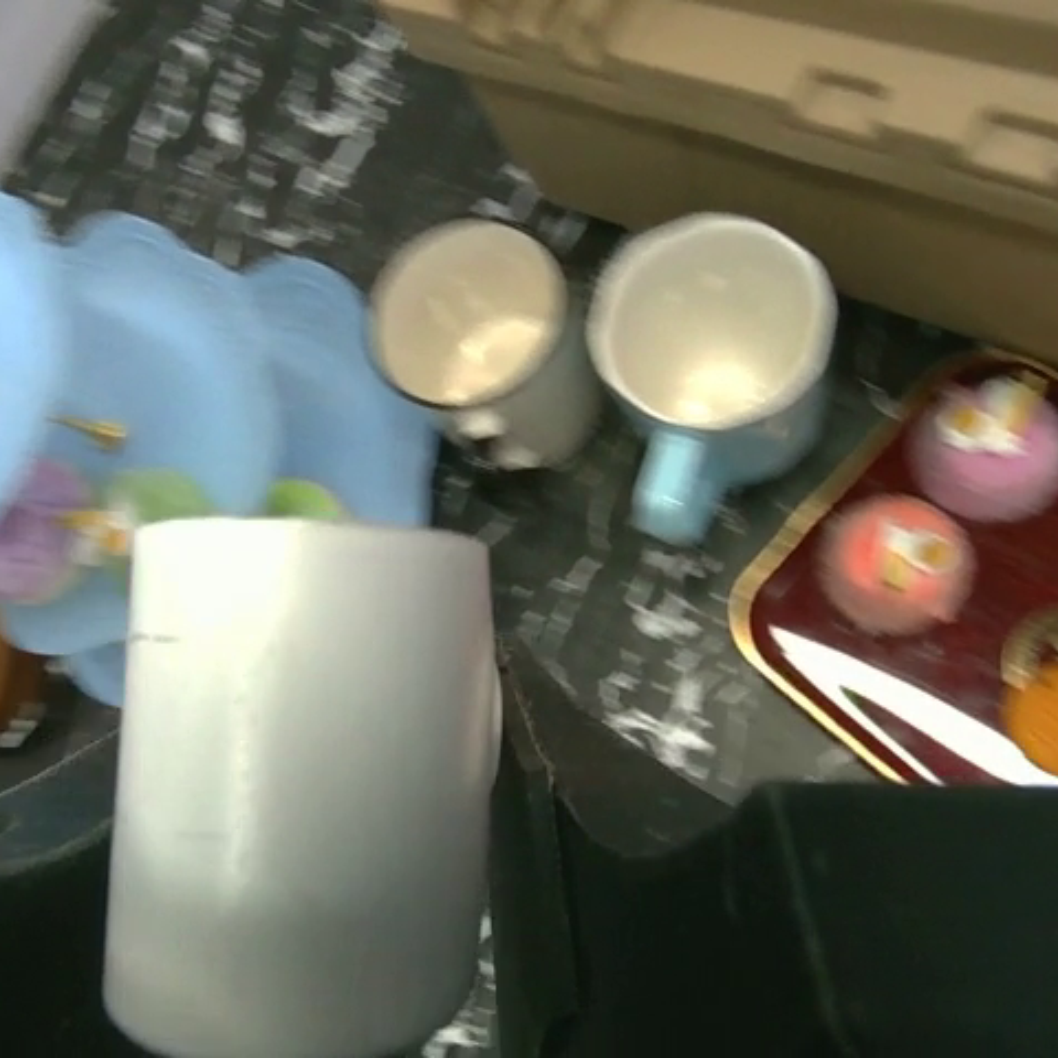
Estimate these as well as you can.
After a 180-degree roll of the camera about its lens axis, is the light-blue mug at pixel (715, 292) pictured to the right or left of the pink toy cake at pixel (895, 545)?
Right
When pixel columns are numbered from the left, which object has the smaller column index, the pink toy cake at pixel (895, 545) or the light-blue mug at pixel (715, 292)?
The light-blue mug
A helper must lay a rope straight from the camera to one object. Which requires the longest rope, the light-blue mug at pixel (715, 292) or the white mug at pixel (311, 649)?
The light-blue mug
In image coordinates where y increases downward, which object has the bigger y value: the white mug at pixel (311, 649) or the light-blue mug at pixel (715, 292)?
The white mug
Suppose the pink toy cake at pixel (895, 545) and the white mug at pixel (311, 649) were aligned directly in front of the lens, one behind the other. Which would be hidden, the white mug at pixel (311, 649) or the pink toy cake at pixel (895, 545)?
The pink toy cake
